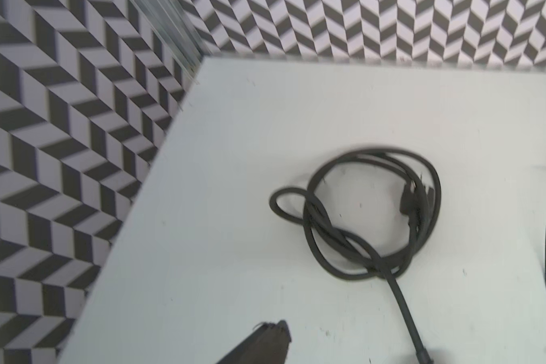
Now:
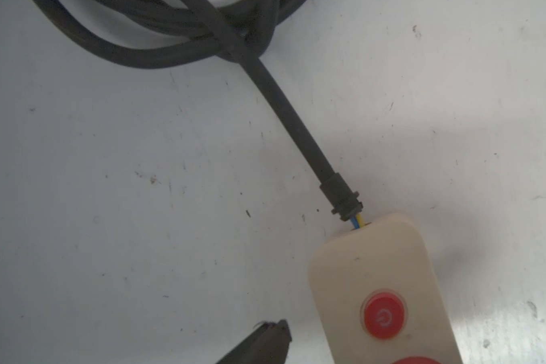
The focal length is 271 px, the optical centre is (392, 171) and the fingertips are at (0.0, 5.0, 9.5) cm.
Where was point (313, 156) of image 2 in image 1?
[413, 335]
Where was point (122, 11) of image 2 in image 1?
[340, 253]
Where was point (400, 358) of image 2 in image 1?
out of view
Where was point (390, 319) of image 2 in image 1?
out of view
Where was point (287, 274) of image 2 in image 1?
out of view
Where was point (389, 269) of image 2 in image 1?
out of view
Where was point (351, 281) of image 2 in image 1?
out of view
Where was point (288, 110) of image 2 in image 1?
[405, 307]
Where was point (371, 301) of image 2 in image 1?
out of view
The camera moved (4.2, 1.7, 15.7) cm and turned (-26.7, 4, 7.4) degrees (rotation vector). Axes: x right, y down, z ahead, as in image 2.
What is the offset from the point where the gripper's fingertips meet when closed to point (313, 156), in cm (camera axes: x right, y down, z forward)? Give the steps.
Match in image 1: (413, 335)
Lens distortion: small
With the camera's turn undone = (413, 335) rotated by (26.7, -4, -7.4) degrees = (403, 190)
Shift in x = 403 - 313 = 90 px
Pixels from centre = 403 - 392 = 11 px
Depth = (focal length * move right - pixels from centre * move ahead) / shift = (271 * 4.2 - 11 * 15.7) / 90 = (1138.2 - 172.7) / 90 = 965.5 / 90 = 10.7 cm
Right of the camera = (x - centre x) * depth / focal length = (313 - 392) * 10.7 / 271 = -3.1 cm
Down from the camera = (y - centre y) * depth / focal length = (156 - 171) * 10.7 / 271 = -0.6 cm
Offset = (right, down, depth) - fingertips = (-3.1, -0.6, 10.7) - (0.0, 5.0, 9.5) = (-3.1, -5.6, 1.2) cm
Between the fingers? no
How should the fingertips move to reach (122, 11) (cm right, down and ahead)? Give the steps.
Match in image 1: (340, 253)
Lens distortion: small
With the camera's turn undone = (340, 253) rotated by (26.7, -4, -7.4) degrees = (325, 132)
Shift in x = 325 - 122 = 203 px
Pixels from centre = 325 - 392 = -67 px
Depth = (focal length * move right - pixels from centre * move ahead) / shift = (271 * 4.2 - (-67) * 15.7) / 203 = (1138.2 - (-1051.9)) / 203 = 2190.1 / 203 = 10.8 cm
Right of the camera ≈ -10.8 cm
Down from the camera ≈ -6.0 cm
Offset = (right, down, depth) - fingertips = (-10.8, -6.0, 10.8) - (0.0, 5.0, 9.5) = (-10.8, -11.0, 1.3) cm
Between the fingers? no
